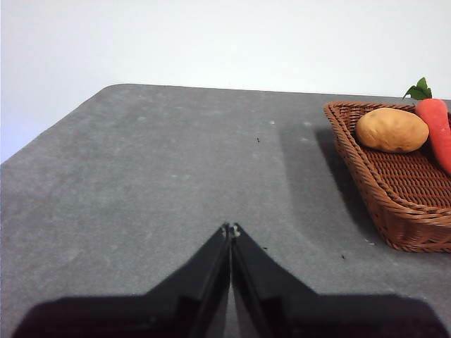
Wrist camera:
What's the camera's distance to the wicker basket?
0.383m.
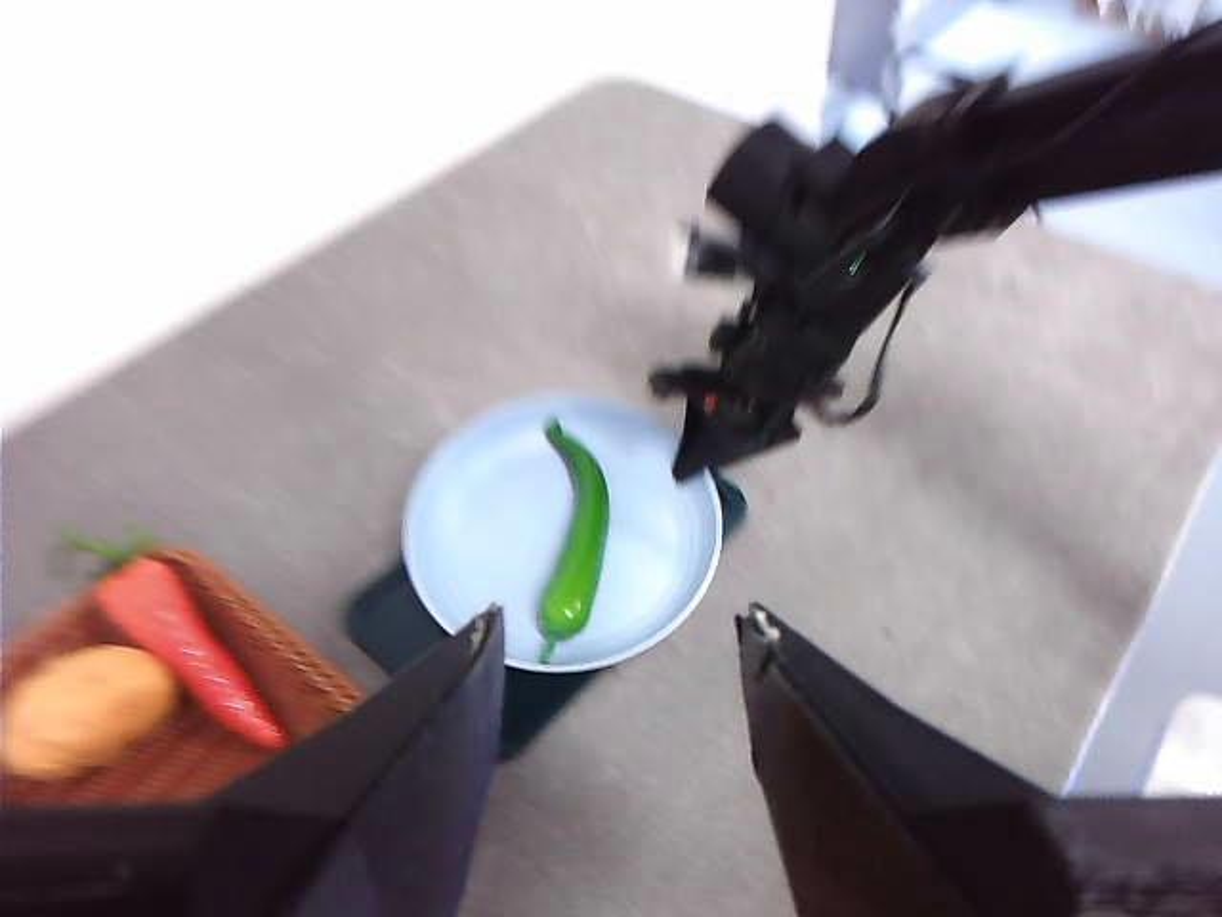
What's the camera's distance to the blue plate?
0.641m.
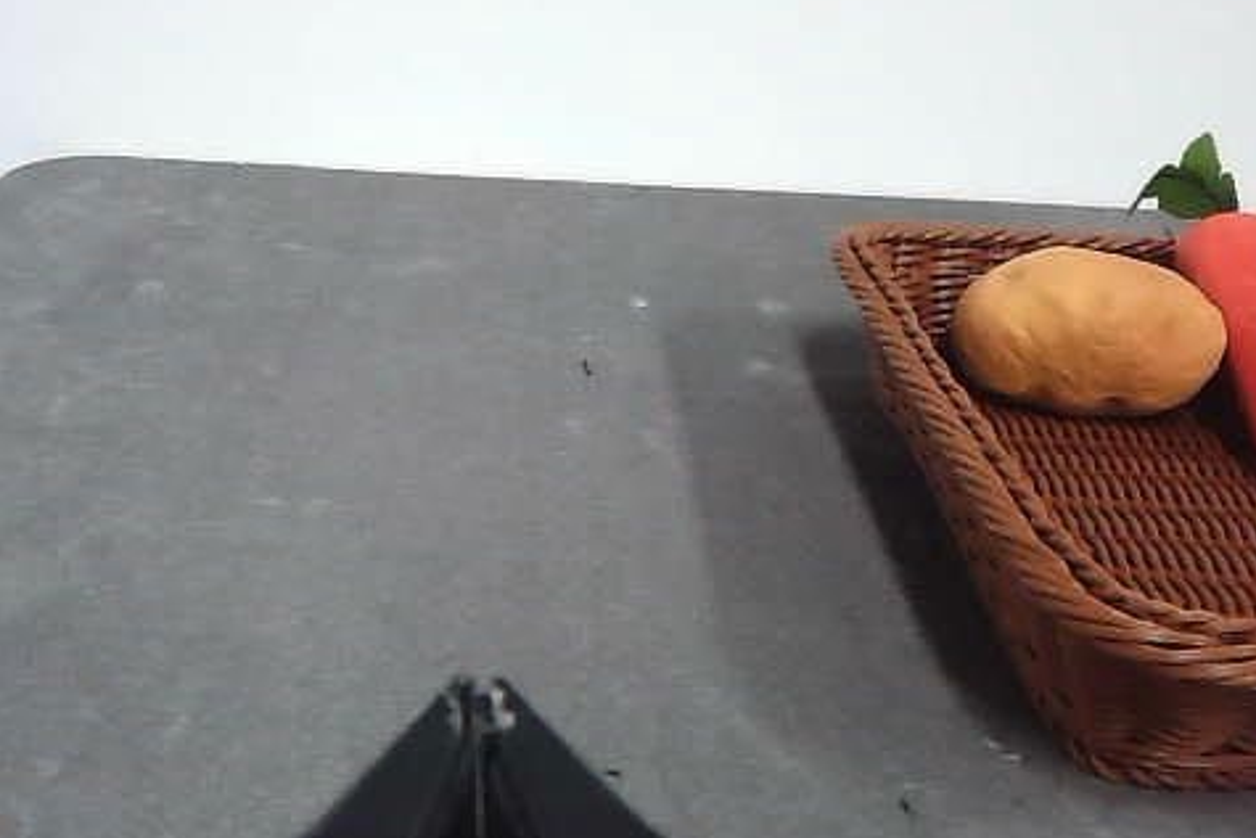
What's the camera's distance to the potato?
0.440m.
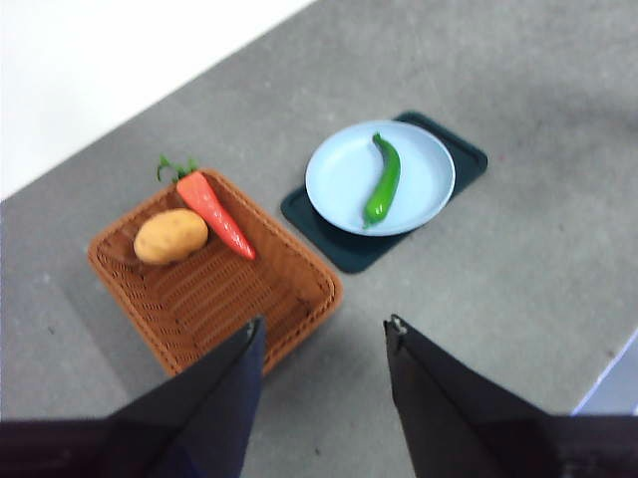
What's the camera's distance to the potato?
0.556m.
